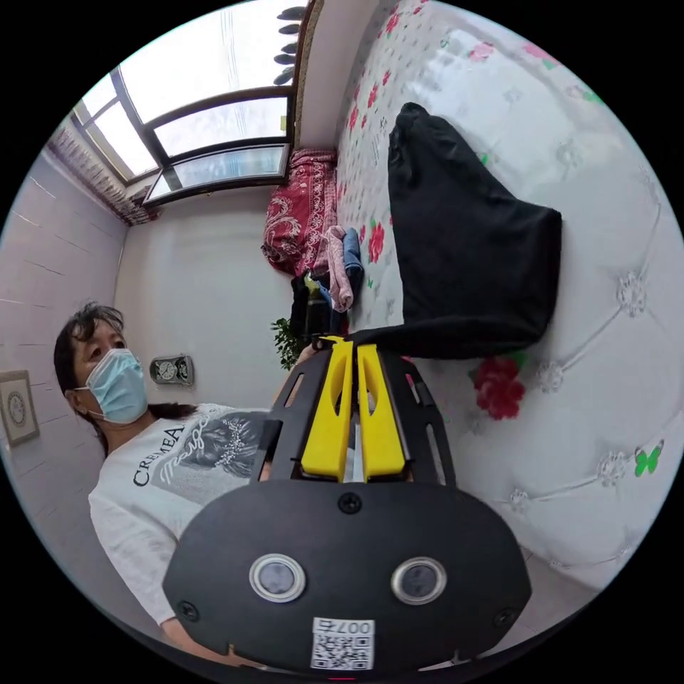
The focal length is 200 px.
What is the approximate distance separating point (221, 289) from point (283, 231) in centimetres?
80.1

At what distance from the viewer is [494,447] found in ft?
0.611

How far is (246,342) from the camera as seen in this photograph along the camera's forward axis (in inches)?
66.17

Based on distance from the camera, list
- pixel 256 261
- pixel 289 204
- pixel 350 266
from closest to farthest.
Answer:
pixel 350 266 → pixel 289 204 → pixel 256 261

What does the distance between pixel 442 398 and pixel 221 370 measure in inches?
71.31

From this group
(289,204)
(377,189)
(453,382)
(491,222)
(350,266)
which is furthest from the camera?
(289,204)

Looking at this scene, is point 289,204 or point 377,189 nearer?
point 377,189

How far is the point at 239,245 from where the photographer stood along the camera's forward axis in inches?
64.95

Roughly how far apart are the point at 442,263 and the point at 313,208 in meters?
1.416

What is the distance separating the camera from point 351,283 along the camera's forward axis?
76.3 cm

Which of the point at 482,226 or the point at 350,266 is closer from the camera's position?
the point at 482,226

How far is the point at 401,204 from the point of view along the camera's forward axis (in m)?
0.343

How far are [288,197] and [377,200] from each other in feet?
3.762

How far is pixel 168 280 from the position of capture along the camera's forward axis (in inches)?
58.87

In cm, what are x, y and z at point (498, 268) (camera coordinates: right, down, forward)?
(18.0, -9.1, 17.3)

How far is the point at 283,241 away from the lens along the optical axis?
1.360 metres

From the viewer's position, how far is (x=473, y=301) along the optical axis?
0.722 feet

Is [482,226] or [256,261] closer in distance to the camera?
[482,226]

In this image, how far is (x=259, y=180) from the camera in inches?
47.20

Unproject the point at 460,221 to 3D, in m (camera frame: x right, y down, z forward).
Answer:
(0.170, -0.176, 0.217)

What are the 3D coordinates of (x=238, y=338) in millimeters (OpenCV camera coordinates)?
(-891, -97, 1665)

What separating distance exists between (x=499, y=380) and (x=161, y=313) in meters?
2.346

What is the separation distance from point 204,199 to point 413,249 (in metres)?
2.435
